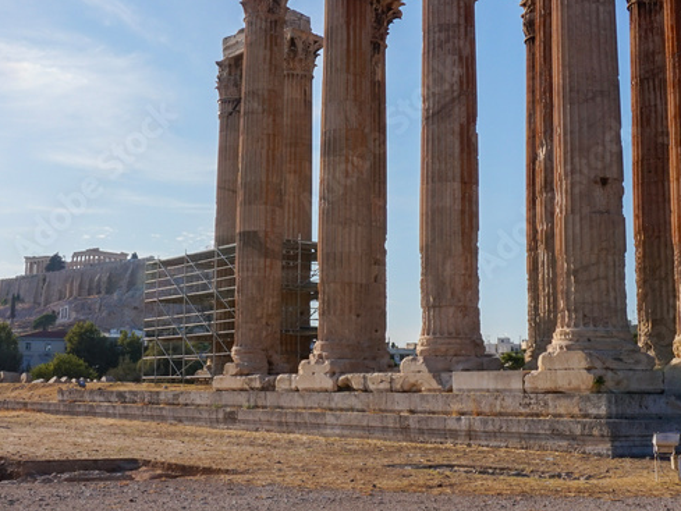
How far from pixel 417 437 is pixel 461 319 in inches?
152

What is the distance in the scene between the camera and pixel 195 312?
4269cm

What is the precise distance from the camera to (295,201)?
125ft

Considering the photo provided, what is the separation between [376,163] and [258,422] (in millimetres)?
12364

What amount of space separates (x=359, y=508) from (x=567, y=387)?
10257 millimetres

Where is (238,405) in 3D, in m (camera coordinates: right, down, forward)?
(-2.89, 4.22, 28.60)

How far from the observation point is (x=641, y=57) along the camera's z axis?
30.3 meters

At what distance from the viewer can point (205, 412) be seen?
28.4m

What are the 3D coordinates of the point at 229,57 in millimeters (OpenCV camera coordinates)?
(-4802, -8549, 42868)

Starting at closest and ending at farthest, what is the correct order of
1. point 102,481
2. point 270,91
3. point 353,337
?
point 102,481 < point 353,337 < point 270,91

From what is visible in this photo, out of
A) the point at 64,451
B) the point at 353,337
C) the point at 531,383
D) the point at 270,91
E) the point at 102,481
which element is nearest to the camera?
the point at 102,481

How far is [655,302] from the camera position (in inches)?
1101

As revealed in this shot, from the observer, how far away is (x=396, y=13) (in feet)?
119

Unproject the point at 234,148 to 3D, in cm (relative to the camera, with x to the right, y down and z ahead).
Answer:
(-450, -455, 4242)

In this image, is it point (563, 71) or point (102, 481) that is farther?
point (563, 71)

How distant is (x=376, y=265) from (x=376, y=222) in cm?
165

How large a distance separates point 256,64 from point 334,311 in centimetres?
959

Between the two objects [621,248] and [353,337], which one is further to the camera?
[353,337]

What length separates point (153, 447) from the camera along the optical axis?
19234 mm

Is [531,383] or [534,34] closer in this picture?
[531,383]

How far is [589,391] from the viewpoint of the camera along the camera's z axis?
19670 millimetres

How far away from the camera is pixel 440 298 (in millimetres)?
24692

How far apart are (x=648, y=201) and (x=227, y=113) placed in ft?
66.9
